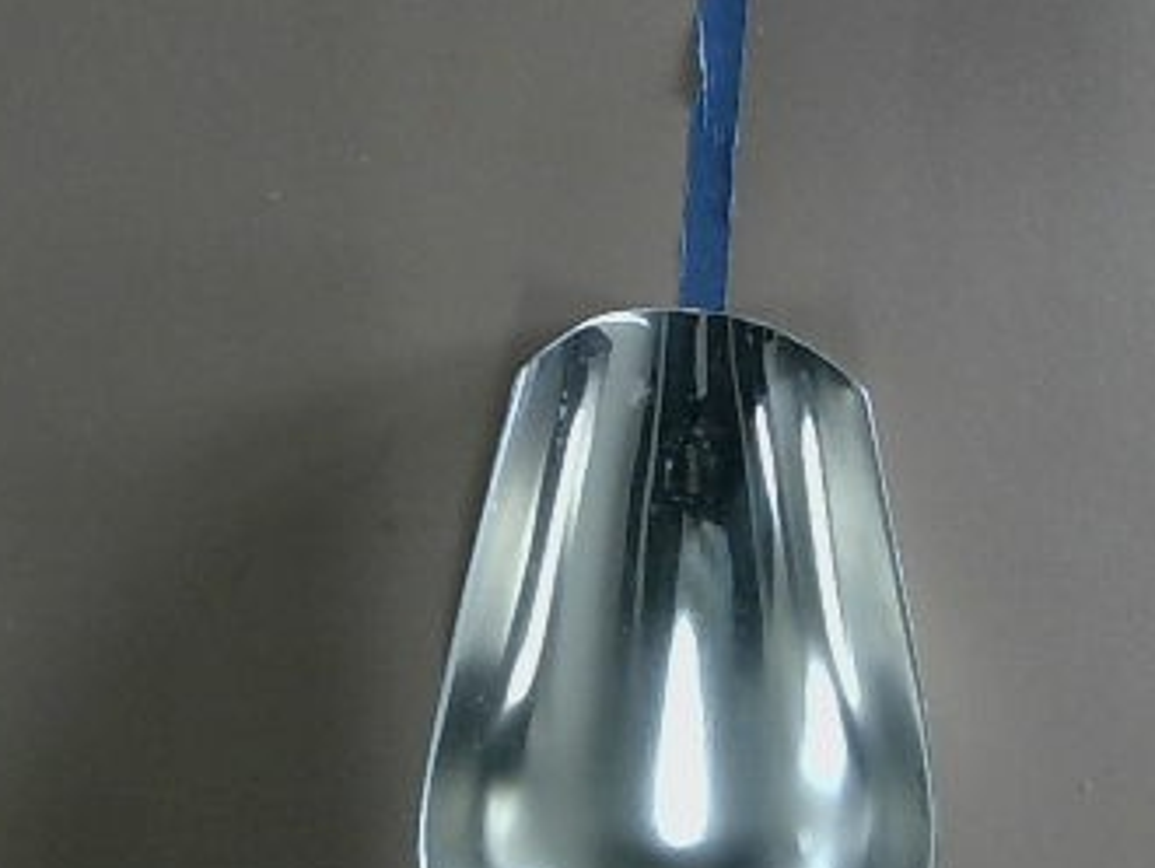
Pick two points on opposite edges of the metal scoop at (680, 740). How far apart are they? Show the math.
True span ~ 9.5 cm
Opposite edges: (435, 740), (922, 740)
Apparent span = 922 - 435 = 487 px
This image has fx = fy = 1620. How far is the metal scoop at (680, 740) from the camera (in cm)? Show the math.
Distance = focal length * true span / apparent span = 1620 * 9.5 / 487 = 31.6 cm
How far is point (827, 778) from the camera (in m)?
0.316
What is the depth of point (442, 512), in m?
0.338
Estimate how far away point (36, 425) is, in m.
0.336
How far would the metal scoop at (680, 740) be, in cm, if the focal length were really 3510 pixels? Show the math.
Distance = focal length * true span / apparent span = 3510 * 9.5 / 487 = 68.5 cm
